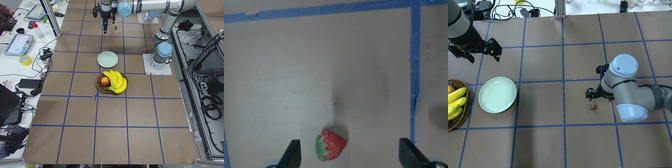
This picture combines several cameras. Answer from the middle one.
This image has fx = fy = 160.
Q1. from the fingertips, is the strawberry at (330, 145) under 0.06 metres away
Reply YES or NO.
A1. YES

